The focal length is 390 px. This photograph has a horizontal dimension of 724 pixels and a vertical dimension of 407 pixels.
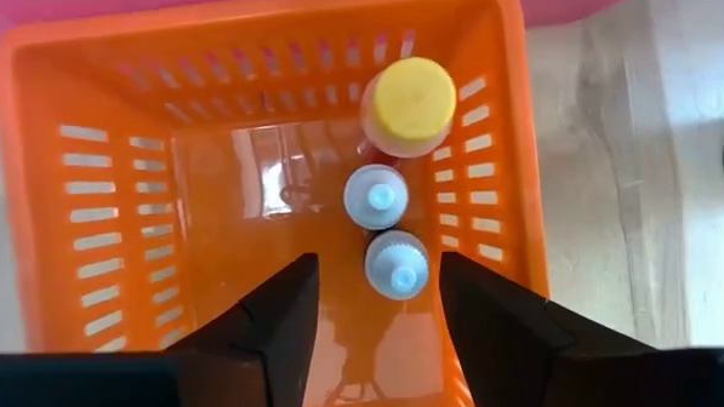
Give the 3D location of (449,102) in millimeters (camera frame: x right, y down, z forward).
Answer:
(16, -19, 75)

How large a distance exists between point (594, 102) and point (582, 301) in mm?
72

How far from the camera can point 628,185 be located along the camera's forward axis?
14.5 centimetres

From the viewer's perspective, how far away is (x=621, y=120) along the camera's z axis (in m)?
0.144

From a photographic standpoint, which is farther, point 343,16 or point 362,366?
point 362,366

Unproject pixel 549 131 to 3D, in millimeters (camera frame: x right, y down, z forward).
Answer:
(67, -26, 143)

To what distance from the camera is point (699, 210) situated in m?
0.146

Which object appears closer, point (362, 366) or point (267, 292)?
point (267, 292)

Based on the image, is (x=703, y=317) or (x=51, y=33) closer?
(x=51, y=33)

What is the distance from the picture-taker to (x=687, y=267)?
0.479 ft

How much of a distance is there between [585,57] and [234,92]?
0.122 m

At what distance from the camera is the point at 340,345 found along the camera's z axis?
140 millimetres

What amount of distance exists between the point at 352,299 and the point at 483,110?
7.9 centimetres

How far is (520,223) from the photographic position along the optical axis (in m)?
0.086

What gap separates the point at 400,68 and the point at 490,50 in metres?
0.027

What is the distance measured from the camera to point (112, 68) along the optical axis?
0.305ft

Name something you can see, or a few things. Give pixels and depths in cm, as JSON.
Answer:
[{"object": "small white-capped bottle", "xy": [398, 263], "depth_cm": 9.7}, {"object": "orange basket", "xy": [112, 172], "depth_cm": 10.6}, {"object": "yellow-capped jar", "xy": [412, 105], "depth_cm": 7.4}]

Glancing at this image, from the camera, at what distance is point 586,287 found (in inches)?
5.71
